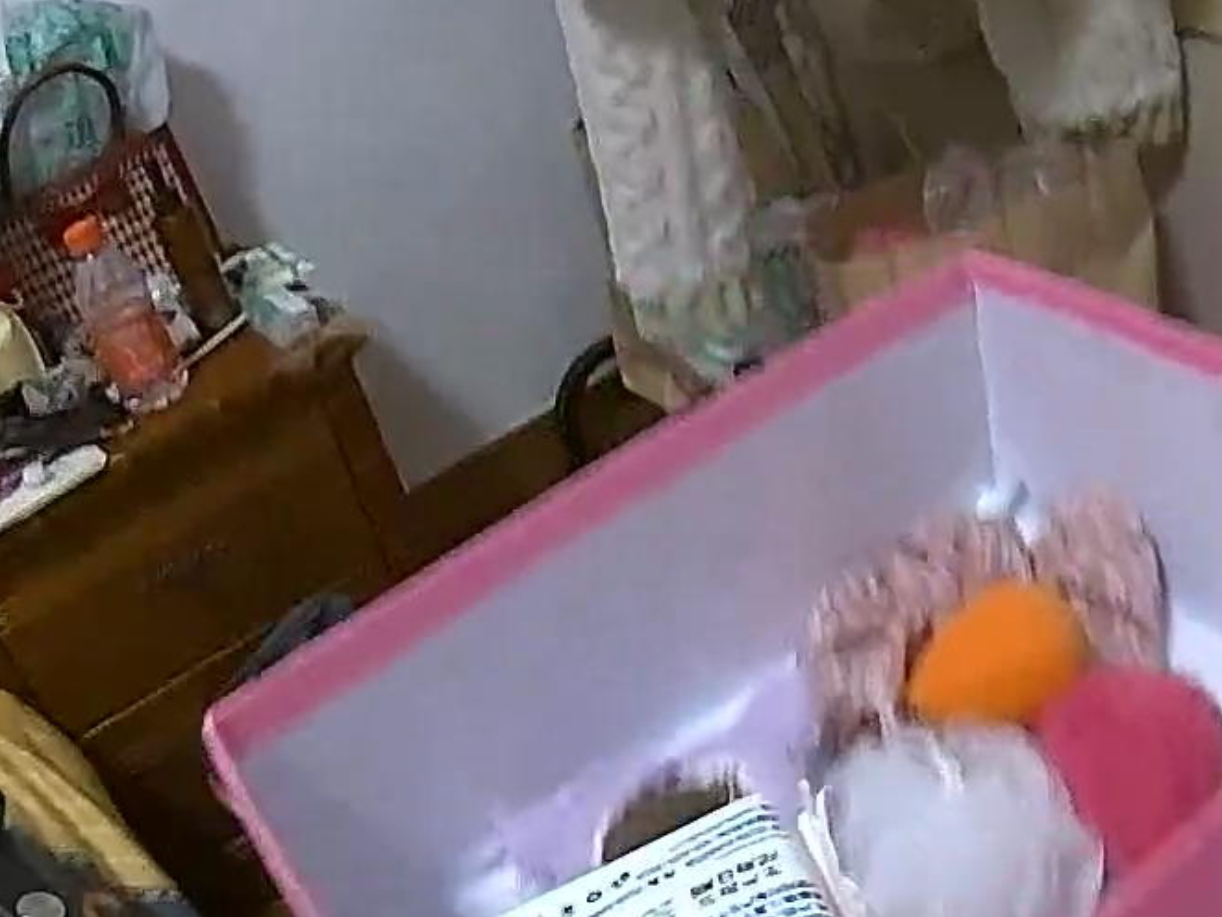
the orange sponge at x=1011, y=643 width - 5 cm
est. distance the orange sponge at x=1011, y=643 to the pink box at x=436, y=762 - 16 cm
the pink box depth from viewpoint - 39 cm
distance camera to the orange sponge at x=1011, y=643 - 37 cm
